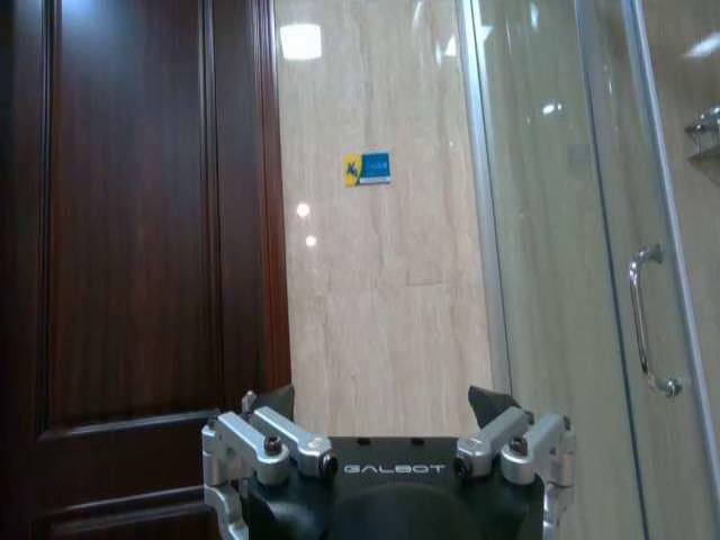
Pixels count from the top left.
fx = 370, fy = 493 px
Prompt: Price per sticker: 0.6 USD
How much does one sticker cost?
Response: 0.6 USD

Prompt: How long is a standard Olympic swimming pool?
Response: An Olympic swimming pool is 50 metres long.

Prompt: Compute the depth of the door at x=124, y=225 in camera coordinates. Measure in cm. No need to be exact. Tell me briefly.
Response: That's 94 cm.

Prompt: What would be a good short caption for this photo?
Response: Robot gripper facing a marble-look wall

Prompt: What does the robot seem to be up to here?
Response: Possibly reaching for the card

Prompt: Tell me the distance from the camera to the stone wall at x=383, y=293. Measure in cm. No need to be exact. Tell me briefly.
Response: Maybe 89 cm.

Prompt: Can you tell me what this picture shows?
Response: A robot gripper is in front of a beige marble-look wall with a small blue and yellow card on it, between a dark wooden door or panel and a glass door with a shiny metal handle.

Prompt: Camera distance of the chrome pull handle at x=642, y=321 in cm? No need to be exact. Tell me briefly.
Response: Maybe 50 cm.

